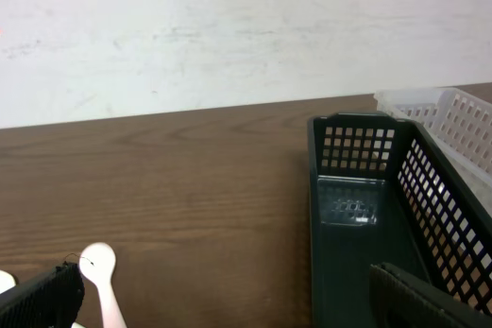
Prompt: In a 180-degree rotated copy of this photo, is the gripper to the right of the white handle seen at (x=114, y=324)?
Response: no

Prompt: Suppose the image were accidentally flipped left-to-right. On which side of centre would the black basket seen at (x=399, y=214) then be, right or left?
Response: left

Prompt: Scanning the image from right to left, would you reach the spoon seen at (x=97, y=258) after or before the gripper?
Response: after

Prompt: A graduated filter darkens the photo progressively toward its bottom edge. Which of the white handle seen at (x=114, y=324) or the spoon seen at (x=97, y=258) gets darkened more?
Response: the white handle

